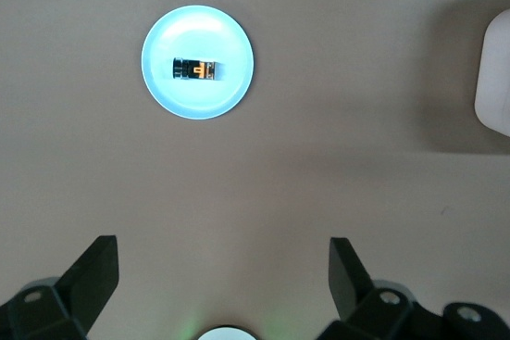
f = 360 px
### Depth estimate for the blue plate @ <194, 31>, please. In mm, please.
592mm, roughly.

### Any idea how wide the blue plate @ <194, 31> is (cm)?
I'd put it at 18.4cm.

